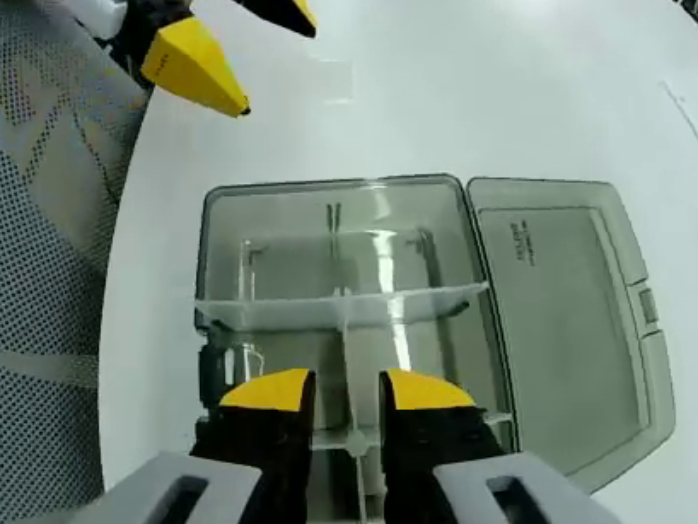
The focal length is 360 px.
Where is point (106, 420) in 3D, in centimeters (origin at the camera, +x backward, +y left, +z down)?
(-15.0, 12.9, 9.2)

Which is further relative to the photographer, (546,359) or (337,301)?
(546,359)

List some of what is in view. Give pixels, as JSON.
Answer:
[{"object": "clear box", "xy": [272, 222]}]

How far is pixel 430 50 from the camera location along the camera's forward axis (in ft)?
0.86

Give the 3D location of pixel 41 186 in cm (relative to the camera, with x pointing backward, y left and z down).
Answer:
(-16.1, 19.2, -3.9)

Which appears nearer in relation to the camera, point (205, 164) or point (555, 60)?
point (205, 164)

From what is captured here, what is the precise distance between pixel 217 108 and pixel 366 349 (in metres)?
0.13

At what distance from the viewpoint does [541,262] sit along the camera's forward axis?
174mm

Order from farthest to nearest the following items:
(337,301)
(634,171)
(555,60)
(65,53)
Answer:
1. (555,60)
2. (634,171)
3. (65,53)
4. (337,301)

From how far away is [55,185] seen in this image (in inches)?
6.71

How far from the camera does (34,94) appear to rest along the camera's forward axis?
0.15m

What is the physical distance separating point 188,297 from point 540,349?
185 mm

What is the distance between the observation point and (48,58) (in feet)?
0.48

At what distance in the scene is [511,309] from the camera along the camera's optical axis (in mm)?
164

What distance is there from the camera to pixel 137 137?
233 millimetres

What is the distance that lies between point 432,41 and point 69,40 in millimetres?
300

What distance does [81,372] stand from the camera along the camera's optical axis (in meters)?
0.17

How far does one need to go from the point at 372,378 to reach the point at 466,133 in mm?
170
